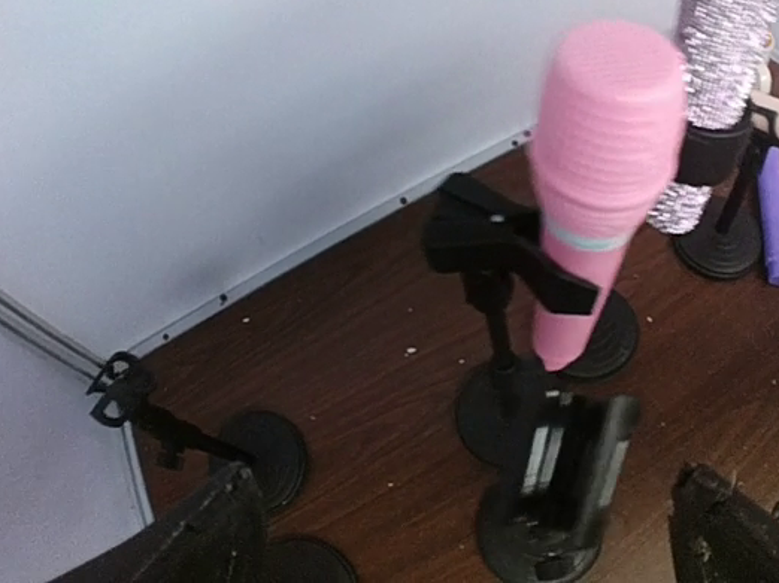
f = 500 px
1. Which direction along each gripper axis, and how far, to get the fingertips on the pink microphone located at (606, 143), in millimeters? Return JSON. Count right and down and forward as positive.
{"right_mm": 35, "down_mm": -58, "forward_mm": 59}
2. Still short of the close stand located at (261, 440) after the jaws advance 590 millimetres straight ahead? Return JSON.
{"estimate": false}
3. Say whether the arm needs to shift left or right to align with the close stand located at (261, 440). Return JSON.
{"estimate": "left"}
